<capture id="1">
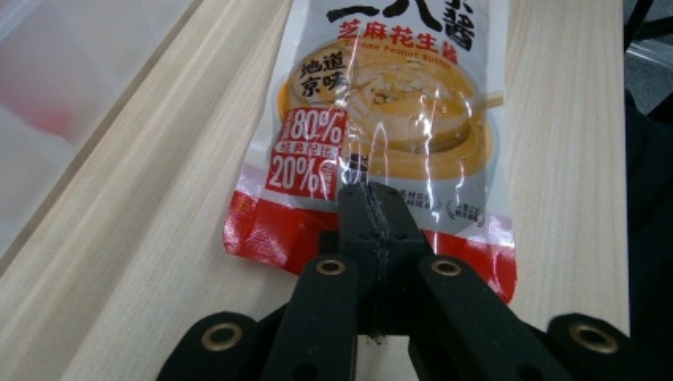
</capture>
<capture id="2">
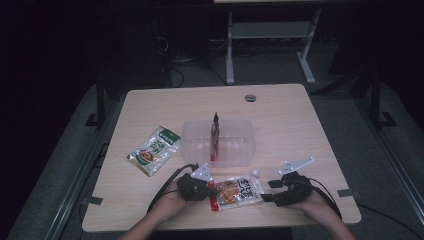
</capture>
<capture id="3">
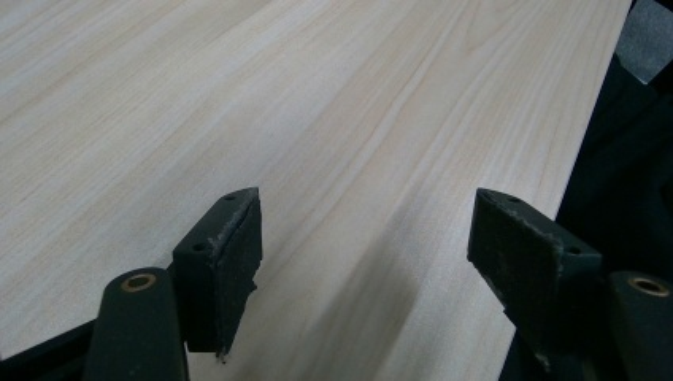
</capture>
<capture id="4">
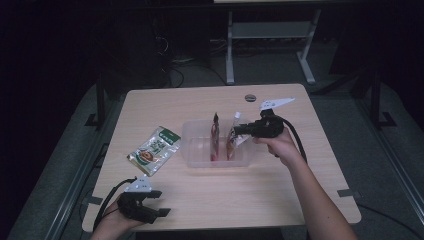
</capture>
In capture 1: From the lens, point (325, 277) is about 0.066 m away.
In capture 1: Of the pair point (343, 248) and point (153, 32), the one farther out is point (153, 32).
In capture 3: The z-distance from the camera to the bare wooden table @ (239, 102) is 0.142 m.
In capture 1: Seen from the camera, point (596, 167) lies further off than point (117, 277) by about 0.034 m.
